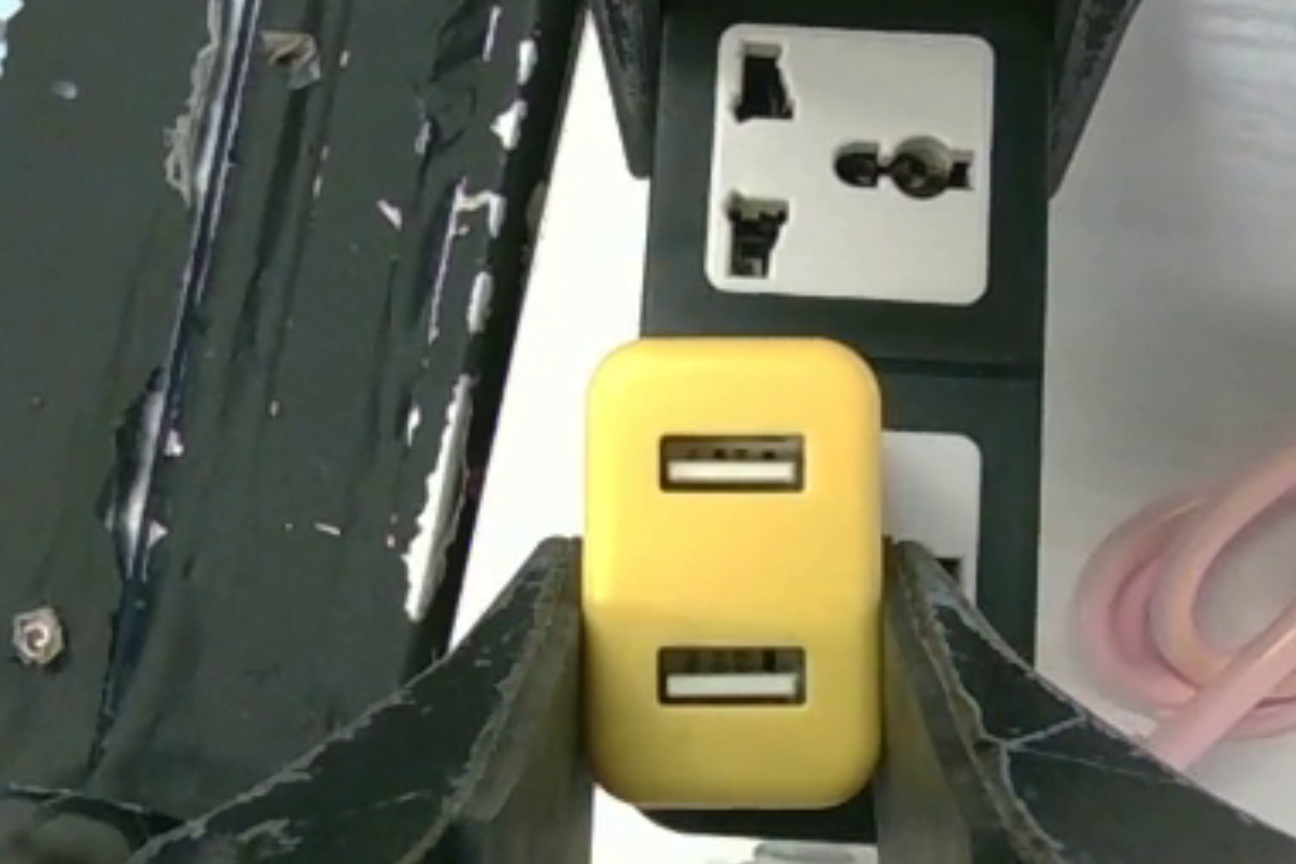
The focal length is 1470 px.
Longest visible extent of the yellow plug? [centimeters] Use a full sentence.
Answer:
Measured along its longest side, the yellow plug is about 3.9 centimeters.
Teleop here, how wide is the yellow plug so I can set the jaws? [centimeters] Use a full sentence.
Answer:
For the yellow plug, the width is 2.5 centimeters.
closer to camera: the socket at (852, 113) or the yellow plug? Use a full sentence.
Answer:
In the depth comparison of the socket at (852, 113) and the yellow plug, the closer one is the yellow plug.
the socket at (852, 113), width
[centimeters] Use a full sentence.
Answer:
A grasp on the socket at (852, 113) requires a jaw opening of about 3.4 centimeters.
